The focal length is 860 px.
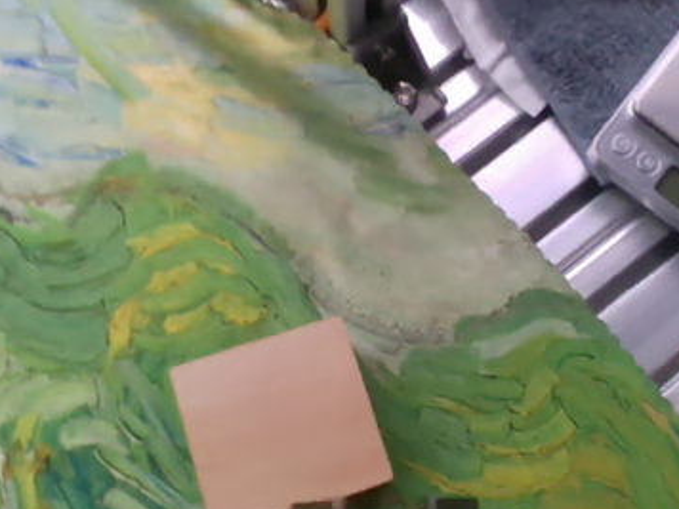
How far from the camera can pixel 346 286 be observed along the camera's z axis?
0.352 m

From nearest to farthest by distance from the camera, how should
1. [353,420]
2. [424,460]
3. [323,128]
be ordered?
[353,420] → [424,460] → [323,128]

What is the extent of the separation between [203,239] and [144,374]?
0.059 m

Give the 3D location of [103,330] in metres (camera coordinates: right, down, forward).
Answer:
(-0.093, 0.030, 0.348)

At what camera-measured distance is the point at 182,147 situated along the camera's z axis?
0.365 m

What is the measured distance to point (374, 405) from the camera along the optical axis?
0.341 metres

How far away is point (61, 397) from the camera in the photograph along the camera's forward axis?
342 millimetres

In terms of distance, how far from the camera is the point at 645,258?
35.7 centimetres

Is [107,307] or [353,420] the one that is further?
[107,307]

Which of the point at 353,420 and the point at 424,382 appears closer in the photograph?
the point at 353,420

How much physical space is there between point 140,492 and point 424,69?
0.203 metres

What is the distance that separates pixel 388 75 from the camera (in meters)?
0.355

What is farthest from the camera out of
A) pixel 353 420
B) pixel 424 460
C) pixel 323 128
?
pixel 323 128

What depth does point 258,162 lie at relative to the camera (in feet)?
1.193

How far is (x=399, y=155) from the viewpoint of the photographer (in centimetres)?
34.8

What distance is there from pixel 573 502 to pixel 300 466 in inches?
4.70

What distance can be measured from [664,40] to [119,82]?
0.768 feet

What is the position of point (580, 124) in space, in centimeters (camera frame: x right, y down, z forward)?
(10.3, -5.6, 36.4)

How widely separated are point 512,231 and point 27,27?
221 mm

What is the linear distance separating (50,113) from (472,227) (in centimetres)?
18.1

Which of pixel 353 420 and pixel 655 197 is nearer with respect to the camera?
pixel 353 420

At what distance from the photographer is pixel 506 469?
33.4cm

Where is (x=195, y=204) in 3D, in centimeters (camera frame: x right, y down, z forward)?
(-5.9, -2.0, 36.0)
